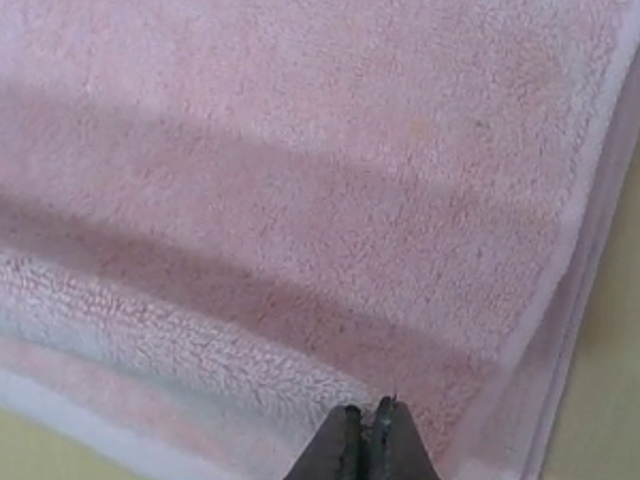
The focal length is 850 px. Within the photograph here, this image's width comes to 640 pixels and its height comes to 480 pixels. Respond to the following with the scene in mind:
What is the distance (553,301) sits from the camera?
20.9 centimetres

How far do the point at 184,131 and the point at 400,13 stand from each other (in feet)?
0.23

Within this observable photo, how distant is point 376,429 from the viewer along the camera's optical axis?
12.6 centimetres

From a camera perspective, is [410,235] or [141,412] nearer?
[410,235]

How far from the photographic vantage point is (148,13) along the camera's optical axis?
255 millimetres

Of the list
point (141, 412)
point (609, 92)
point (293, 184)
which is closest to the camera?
point (609, 92)

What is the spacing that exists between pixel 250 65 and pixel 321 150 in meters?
0.03

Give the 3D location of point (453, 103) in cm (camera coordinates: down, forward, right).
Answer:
(-3.4, 21.5, 3.4)

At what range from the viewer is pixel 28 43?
0.28 meters

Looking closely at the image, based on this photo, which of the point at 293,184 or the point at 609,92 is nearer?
the point at 609,92

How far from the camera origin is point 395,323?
21.8 cm

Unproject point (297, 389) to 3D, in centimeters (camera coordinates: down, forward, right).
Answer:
(2.7, 15.4, -0.4)

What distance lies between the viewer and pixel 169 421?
10.67 inches

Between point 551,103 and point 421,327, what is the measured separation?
6.4 centimetres

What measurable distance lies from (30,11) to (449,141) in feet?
0.47

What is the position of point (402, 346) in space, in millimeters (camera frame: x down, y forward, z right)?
(27, 214, 21)

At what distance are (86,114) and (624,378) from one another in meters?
0.17

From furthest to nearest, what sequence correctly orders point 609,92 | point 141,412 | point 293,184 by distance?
point 141,412, point 293,184, point 609,92

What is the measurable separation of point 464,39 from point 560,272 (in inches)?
2.48

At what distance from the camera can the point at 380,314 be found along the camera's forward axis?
0.22 m

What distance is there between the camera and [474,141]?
0.21 meters

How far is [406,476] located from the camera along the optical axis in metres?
0.10
